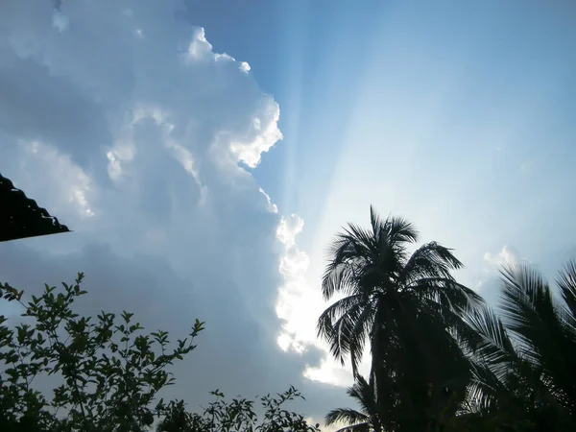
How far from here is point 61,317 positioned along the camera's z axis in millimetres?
4535

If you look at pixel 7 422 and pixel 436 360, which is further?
pixel 436 360

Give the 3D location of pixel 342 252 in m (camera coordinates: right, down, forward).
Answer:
(2.22, 1.51, 15.38)

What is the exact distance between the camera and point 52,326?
444cm

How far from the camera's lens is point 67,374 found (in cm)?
412

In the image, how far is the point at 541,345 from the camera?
7.84 meters

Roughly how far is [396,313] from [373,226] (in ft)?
13.5

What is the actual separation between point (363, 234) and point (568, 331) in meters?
8.65

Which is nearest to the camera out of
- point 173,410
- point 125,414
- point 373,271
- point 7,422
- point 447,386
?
point 7,422

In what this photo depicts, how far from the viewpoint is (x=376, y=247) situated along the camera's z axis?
50.9 ft

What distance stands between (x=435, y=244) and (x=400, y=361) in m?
4.74

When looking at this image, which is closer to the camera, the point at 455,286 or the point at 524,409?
the point at 524,409

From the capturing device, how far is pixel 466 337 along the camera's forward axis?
33.0ft

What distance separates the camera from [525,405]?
7.29m

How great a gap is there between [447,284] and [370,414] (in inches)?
431

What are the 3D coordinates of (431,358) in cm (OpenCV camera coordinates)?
(447, 444, 1172)

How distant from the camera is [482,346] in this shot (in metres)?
8.91

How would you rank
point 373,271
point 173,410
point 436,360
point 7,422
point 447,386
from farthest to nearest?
point 373,271 → point 436,360 → point 447,386 → point 173,410 → point 7,422

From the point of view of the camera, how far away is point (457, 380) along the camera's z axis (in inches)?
369

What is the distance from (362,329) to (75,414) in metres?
11.0

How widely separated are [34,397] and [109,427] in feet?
3.14

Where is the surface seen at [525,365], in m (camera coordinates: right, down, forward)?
(4.88, 3.06, 7.73)

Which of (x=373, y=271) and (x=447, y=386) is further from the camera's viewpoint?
(x=373, y=271)
